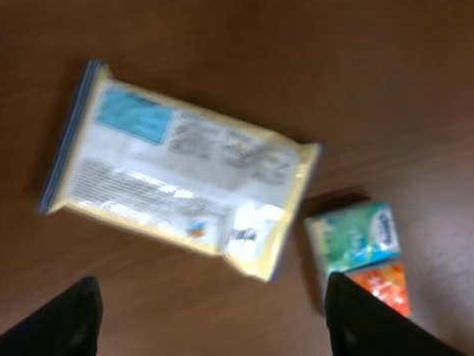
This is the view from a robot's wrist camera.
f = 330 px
Question: Which side of centre would the red packet at [381, 280] appear on in a copy of this photo wrongly mirrored left-to-right once, right or left?
Answer: Left.

Question: If the red packet at [381, 280] were shoved to the left across the picture, would it head toward the middle or the edge?
Answer: The middle.

